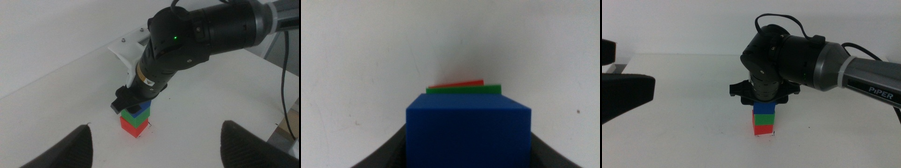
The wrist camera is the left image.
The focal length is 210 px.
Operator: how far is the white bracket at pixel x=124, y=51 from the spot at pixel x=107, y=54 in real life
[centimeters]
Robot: approx. 40.8 cm
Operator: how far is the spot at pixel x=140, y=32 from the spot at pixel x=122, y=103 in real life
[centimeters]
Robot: approx. 13.1 cm
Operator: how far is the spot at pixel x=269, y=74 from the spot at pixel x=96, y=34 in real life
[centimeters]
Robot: approx. 57.3 cm
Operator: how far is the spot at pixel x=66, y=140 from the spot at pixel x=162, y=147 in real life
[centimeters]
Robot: approx. 44.1 cm
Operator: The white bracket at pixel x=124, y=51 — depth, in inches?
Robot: approx. 13.9 in
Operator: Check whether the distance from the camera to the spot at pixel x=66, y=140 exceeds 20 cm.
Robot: nope
